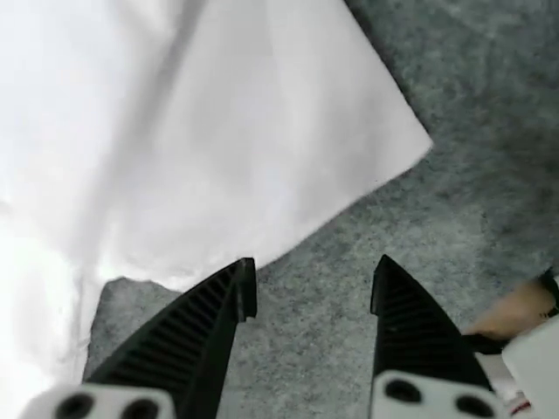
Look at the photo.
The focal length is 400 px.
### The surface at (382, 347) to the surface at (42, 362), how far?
16.2 centimeters

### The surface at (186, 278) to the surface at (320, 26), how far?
10.7 centimeters

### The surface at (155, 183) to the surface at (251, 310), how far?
5.9 centimeters

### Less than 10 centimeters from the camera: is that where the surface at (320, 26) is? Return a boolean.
false

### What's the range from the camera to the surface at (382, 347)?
8.7 centimeters

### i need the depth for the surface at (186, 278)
16.4 centimeters

